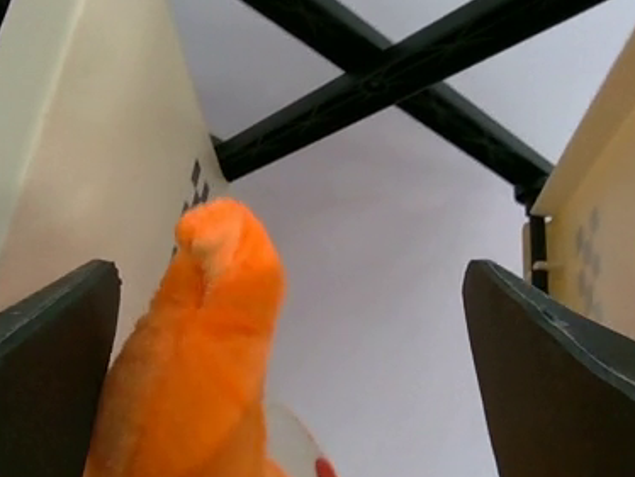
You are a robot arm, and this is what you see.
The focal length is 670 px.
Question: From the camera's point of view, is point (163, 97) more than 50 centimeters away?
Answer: nope

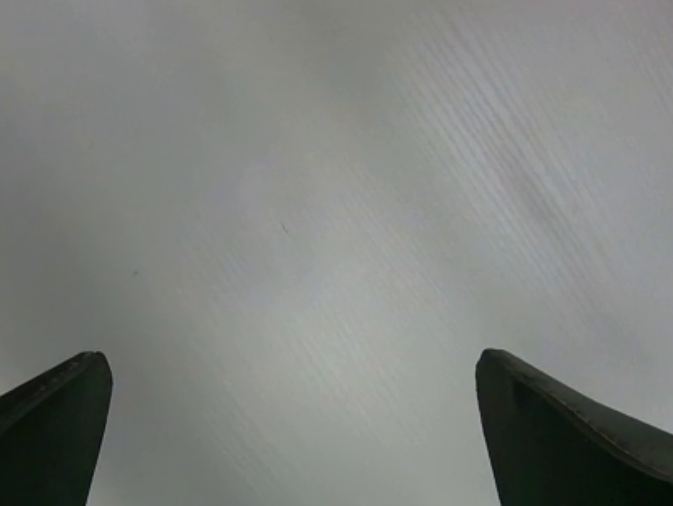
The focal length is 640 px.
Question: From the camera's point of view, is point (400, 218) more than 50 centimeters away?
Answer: nope

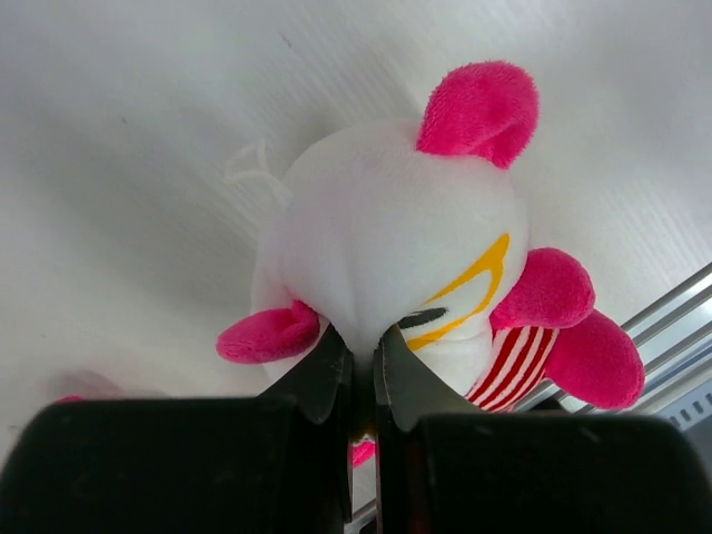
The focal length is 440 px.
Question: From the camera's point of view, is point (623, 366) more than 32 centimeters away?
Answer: nope

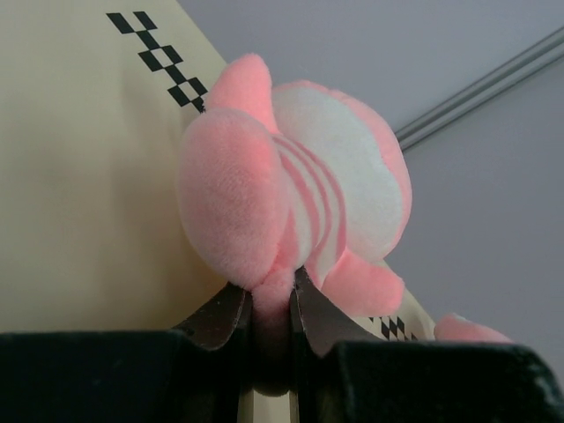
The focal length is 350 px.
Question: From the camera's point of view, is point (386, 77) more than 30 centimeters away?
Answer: yep

